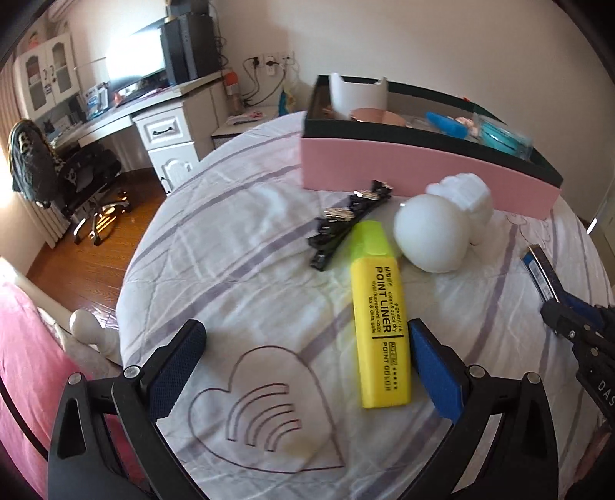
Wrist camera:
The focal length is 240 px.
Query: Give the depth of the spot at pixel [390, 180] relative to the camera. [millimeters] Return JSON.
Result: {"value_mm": 169}
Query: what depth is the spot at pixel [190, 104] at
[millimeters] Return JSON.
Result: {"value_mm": 773}
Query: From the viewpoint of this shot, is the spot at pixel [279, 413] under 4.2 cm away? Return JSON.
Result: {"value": false}
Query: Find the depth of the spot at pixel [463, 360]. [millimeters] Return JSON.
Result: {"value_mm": 91}
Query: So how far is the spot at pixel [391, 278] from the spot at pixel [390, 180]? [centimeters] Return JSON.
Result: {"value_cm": 9.3}
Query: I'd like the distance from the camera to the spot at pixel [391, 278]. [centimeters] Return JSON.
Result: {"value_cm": 11.1}
